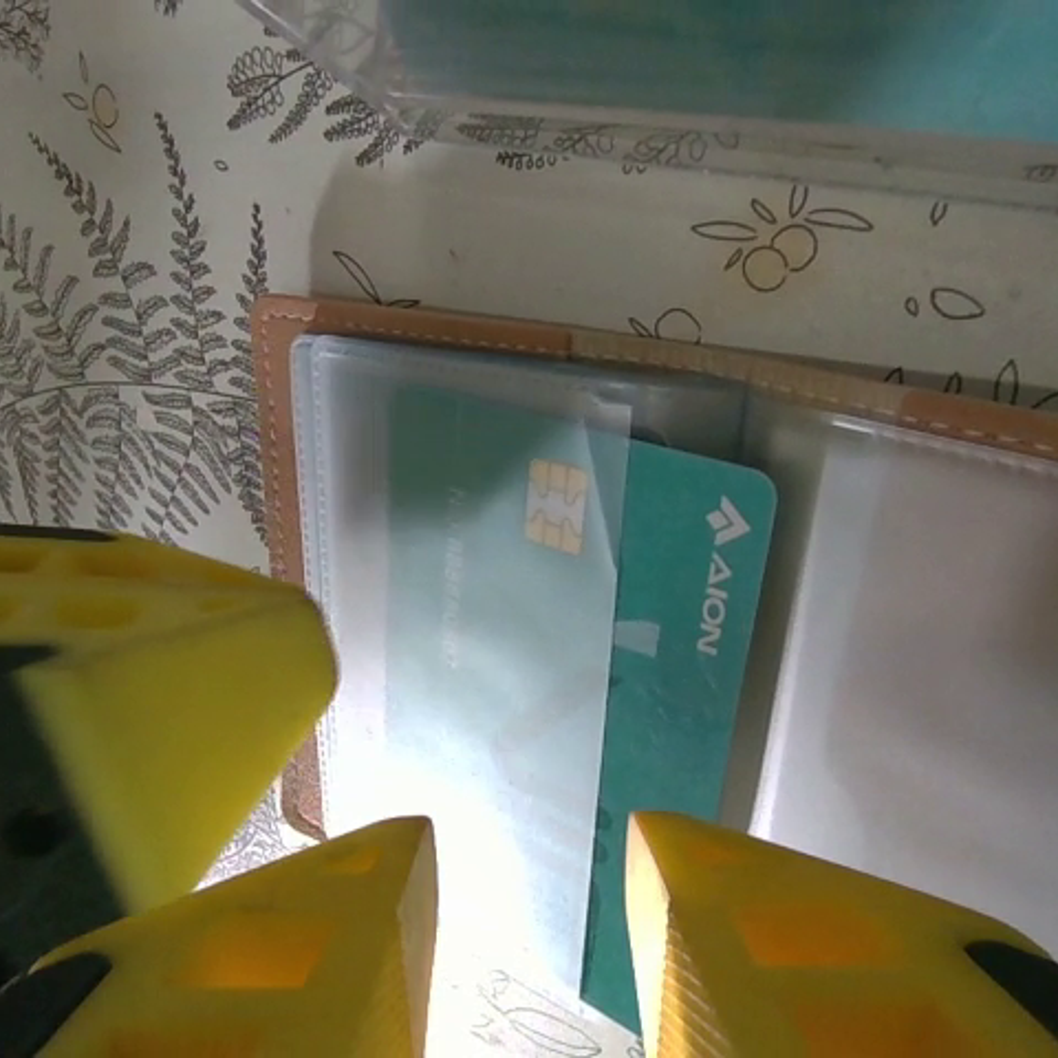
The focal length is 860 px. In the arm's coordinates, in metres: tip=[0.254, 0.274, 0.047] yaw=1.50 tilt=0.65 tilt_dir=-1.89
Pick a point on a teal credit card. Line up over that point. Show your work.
Teal credit card: pixel (682, 640)
Spot straight below the gripper: (626, 771)
Gap right in the picture: about 0.007 m
Gap up in the picture: about 0.020 m
Picture right, in the arm's axes = (cos(yaw), sin(yaw)) = (cos(1.50), sin(1.50)) = (0.071, 0.997)
Picture up, in the arm's axes = (-sin(yaw), cos(yaw)) = (-0.997, 0.071)
Move = gap right * picture right + gap up * picture up = 0.007 * (0.071, 0.997) + 0.020 * (-0.997, 0.071) = (-0.019, 0.008) m
Goal = tip + move = (0.254, 0.274) + (-0.019, 0.008) = (0.235, 0.282) m
Distance to move = sqrt((-0.019)^2 + 0.008^2) = 0.021 m
Lined up before the move (within 0.02 m)? 0.021 >= 0.02, so no
